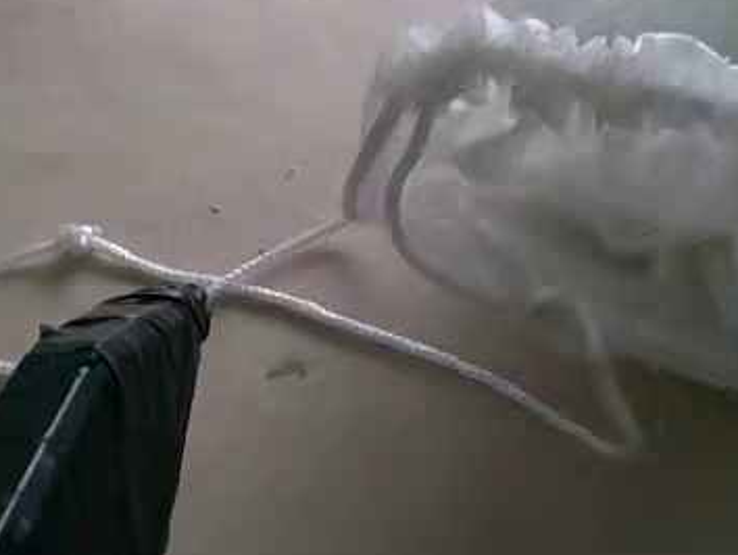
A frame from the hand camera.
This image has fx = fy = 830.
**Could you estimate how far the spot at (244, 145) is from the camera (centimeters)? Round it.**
20

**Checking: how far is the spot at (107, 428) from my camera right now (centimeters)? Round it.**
7

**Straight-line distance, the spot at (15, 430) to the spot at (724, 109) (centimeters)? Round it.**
8

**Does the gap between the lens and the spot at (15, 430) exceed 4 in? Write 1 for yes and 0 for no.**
0

